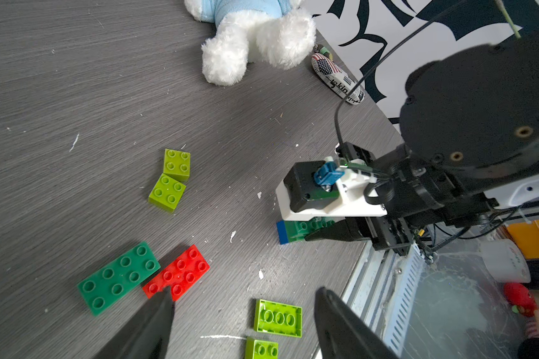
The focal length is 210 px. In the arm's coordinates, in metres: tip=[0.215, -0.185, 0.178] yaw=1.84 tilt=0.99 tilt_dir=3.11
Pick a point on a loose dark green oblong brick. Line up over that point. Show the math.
Loose dark green oblong brick: pixel (118, 278)
Where the gripper would land: (180, 298)
Error right in the picture ≈ -0.060 m
Error up in the picture ≈ 0.016 m
Picture right, in the arm's axes = (cos(yaw), sin(yaw)) = (cos(1.84), sin(1.84)) = (-0.266, 0.964)
Picture up, in the arm's axes = (-sin(yaw), cos(yaw)) = (-0.964, -0.266)
Move = error right × picture right + error up × picture up = -0.060 × (-0.266, 0.964) + 0.016 × (-0.964, -0.266) = (0.001, -0.062) m
Goal = tip + move = (0.215, -0.185) + (0.001, -0.062) = (0.216, -0.247) m
Length of the move = √(0.001² + (-0.062)²) = 0.062 m
Lined up before the move (within 0.02 m)? 0.062 ≥ 0.02, so no
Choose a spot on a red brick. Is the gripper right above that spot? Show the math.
Red brick: pixel (178, 273)
Where the gripper would land: (180, 298)
Error right in the picture ≈ -0.005 m
Error up in the picture ≈ 0.022 m
Picture right, in the arm's axes = (cos(yaw), sin(yaw)) = (cos(1.84), sin(1.84)) = (-0.266, 0.964)
Picture up, in the arm's axes = (-sin(yaw), cos(yaw)) = (-0.964, -0.266)
Move = error right × picture right + error up × picture up = -0.005 × (-0.266, 0.964) + 0.022 × (-0.964, -0.266) = (-0.020, -0.011) m
Goal = tip + move = (0.215, -0.185) + (-0.020, -0.011) = (0.195, -0.196) m
Length of the move = √((-0.020)² + (-0.011)²) = 0.023 m
Lined up (within 0.02 m)? 0.023 ≥ 0.02, so no
